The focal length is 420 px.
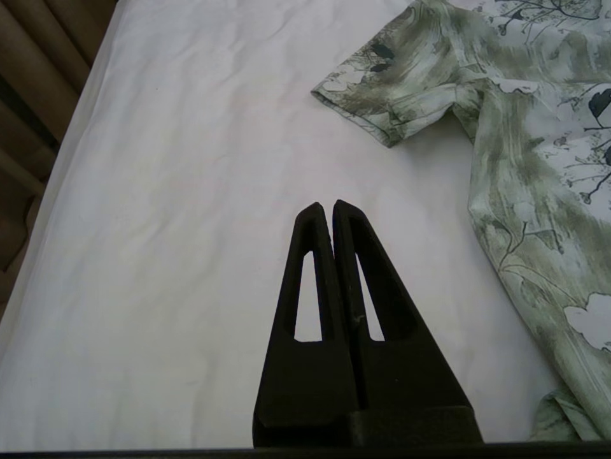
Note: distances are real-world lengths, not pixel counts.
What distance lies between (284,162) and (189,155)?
105 mm

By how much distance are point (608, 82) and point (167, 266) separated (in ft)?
1.301

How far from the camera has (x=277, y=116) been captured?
435 mm

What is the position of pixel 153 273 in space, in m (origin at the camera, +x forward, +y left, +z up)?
(0.354, 0.134, -0.038)

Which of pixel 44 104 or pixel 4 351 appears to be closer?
pixel 4 351

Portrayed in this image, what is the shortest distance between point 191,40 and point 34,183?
1047mm

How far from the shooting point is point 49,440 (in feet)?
0.973

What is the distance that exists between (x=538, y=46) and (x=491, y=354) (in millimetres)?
304

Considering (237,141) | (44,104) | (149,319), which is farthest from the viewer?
(44,104)

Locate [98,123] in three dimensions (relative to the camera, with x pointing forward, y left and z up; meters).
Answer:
(0.486, 0.251, 0.128)

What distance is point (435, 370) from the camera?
78 mm

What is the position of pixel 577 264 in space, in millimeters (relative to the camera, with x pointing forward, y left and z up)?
(284, -184, -24)

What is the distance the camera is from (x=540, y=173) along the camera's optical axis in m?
0.330

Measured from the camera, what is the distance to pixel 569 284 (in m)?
0.276

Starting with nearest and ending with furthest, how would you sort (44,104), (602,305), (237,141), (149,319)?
1. (602,305)
2. (149,319)
3. (237,141)
4. (44,104)

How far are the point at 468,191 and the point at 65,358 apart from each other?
0.358 metres

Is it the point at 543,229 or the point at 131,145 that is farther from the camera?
the point at 131,145

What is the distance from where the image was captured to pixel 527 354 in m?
0.265

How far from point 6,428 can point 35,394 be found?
31mm

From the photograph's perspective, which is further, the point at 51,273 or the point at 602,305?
the point at 51,273

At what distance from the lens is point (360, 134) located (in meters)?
0.400

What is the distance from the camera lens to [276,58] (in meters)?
0.494

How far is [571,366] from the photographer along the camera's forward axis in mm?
231
